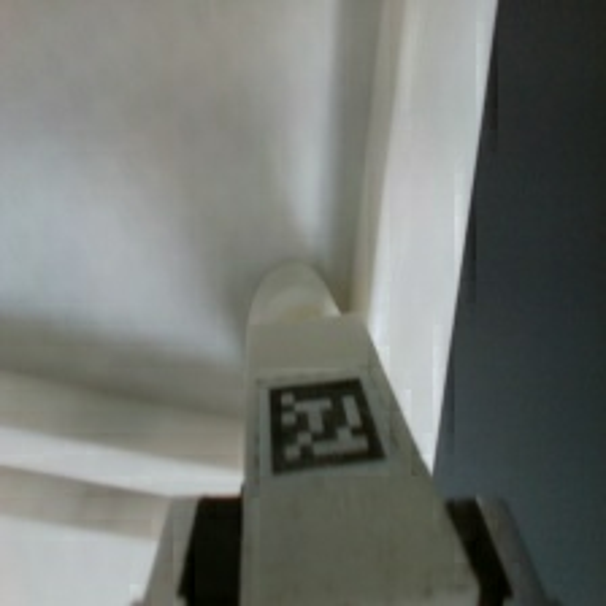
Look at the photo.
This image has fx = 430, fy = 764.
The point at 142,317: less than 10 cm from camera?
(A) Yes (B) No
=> (B) No
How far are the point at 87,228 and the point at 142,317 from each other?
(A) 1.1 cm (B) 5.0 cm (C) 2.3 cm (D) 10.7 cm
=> (C) 2.3 cm
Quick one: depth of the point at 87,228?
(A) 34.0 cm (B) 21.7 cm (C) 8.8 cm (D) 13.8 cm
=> (D) 13.8 cm
